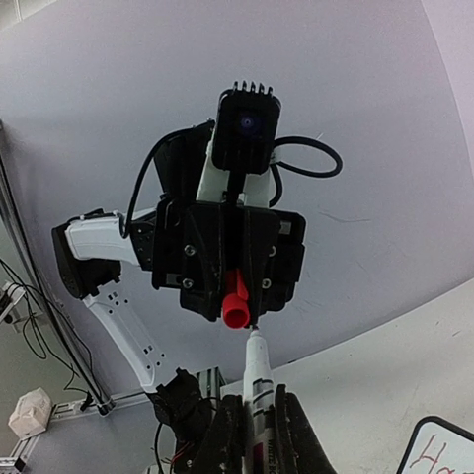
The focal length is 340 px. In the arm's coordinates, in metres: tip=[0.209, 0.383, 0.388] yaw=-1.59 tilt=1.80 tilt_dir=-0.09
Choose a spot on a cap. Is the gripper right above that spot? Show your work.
Cap: pixel (234, 304)
Where the gripper would land: below the image
Offset right in the image ≈ -0.008 m
Offset up in the image ≈ 0.050 m
Image right, in the arm's axes = (cos(yaw), sin(yaw)) = (cos(-1.59), sin(-1.59)) = (-0.019, -1.000)
Image up, in the arm's axes = (-sin(yaw), cos(yaw)) = (1.000, -0.019)
Move = offset right × image right + offset up × image up = -0.008 × (-0.019, -1.000) + 0.050 × (1.000, -0.019) = (0.050, 0.007) m
Goal = tip + move = (0.209, 0.383) + (0.050, 0.007) = (0.259, 0.390) m
Distance to move = √(0.050² + 0.007²) = 0.050 m
Lined up (within 0.02 m)? 0.050 ≥ 0.02, so no
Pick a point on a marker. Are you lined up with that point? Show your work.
Marker: pixel (259, 374)
Where the gripper would land: below the image
Offset right in the image ≈ 0.000 m
Offset up in the image ≈ 0.011 m
Image right, in the arm's axes = (cos(yaw), sin(yaw)) = (cos(-1.59), sin(-1.59)) = (-0.019, -1.000)
Image up, in the arm's axes = (-sin(yaw), cos(yaw)) = (1.000, -0.019)
Move = offset right × image right + offset up × image up = 0.000 × (-0.019, -1.000) + 0.011 × (1.000, -0.019) = (0.011, 0.000) m
Goal = tip + move = (0.209, 0.383) + (0.011, 0.000) = (0.220, 0.383) m
Distance to move = √(0.011² + 0.000²) = 0.011 m
Lined up (within 0.02 m)? 0.011 < 0.02, so yes
